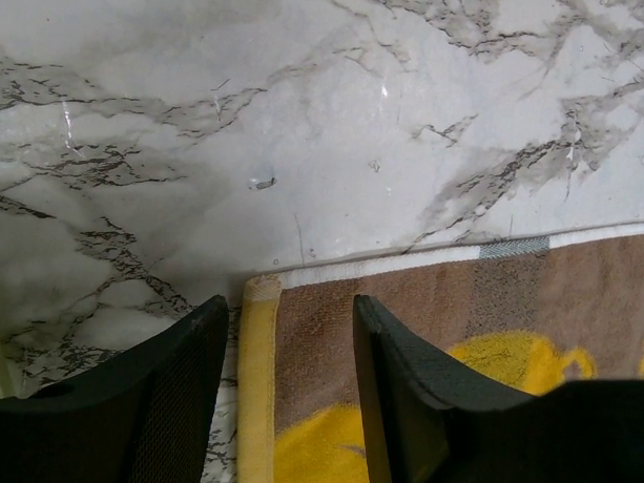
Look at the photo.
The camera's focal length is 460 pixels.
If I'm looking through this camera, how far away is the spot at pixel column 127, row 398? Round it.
roughly 7 centimetres
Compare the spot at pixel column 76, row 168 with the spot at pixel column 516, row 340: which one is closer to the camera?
the spot at pixel column 76, row 168
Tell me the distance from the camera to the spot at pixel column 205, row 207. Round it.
roughly 16 centimetres
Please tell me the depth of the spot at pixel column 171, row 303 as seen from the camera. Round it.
roughly 17 centimetres
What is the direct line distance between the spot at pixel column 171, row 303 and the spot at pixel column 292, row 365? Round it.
roughly 6 centimetres
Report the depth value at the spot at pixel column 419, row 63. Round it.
roughly 18 centimetres
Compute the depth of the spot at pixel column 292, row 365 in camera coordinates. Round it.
roughly 19 centimetres
